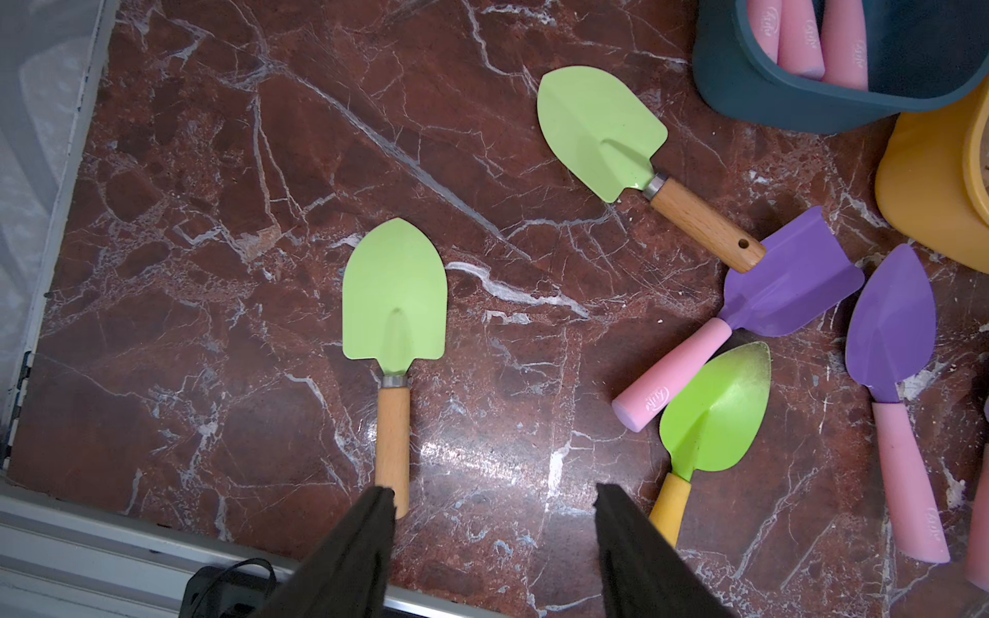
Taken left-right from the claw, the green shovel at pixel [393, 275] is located seventy-two millimetres left.
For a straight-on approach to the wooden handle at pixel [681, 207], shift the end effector one hundred thirty-two millimetres right and thirty-eight millimetres up.
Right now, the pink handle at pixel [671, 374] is one hundred ninety-five millimetres from the gripper tips.
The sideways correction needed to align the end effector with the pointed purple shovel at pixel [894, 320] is three hundred eleven millimetres right.
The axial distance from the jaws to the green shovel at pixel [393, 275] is one hundred seventy-four millimetres.
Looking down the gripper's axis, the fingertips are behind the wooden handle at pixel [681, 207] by one hundred eighty-three millimetres.
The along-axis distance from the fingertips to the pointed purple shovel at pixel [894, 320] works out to one hundred seventy-one millimetres.
